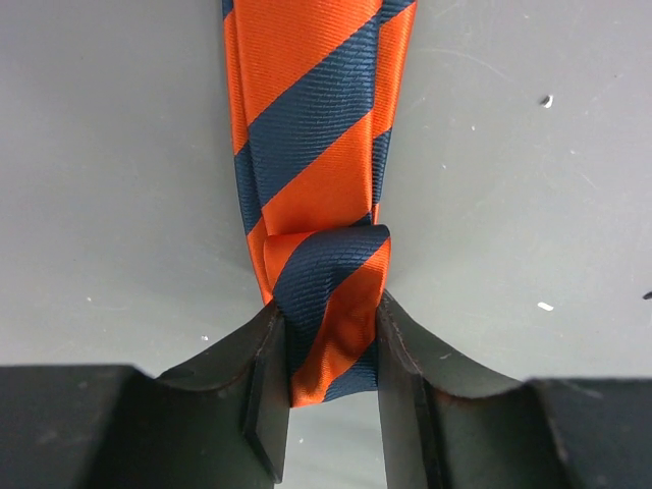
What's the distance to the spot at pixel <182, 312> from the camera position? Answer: About 6.2 in
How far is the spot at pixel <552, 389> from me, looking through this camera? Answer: About 1.3 in
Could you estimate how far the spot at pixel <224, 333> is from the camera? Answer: About 6.5 in
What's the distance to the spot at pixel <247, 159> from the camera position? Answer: About 4.5 in
